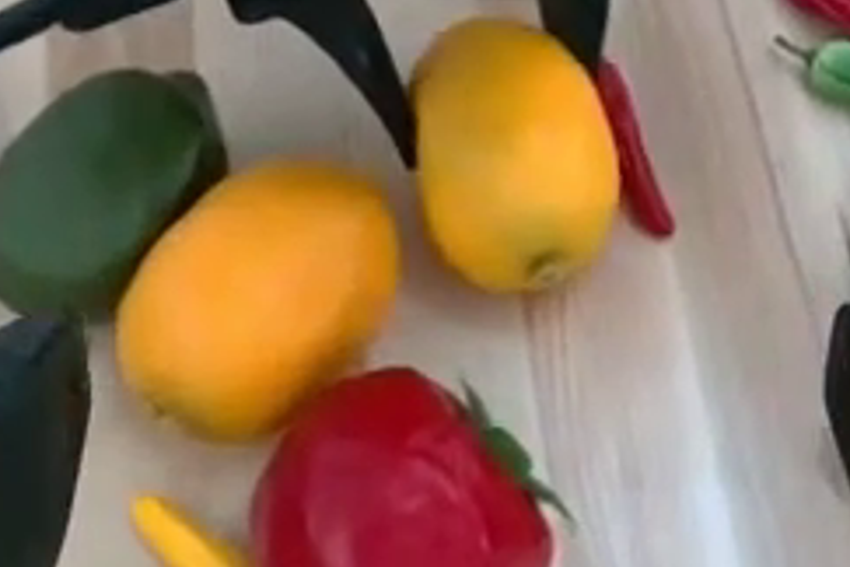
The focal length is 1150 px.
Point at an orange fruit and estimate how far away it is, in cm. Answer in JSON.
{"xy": [257, 292], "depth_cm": 26.8}
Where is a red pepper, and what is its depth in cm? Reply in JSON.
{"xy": [397, 523], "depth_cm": 23.4}
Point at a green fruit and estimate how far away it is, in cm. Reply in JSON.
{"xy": [99, 187], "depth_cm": 28.9}
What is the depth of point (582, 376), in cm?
30.7
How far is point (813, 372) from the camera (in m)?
0.30
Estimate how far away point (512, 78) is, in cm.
28.9
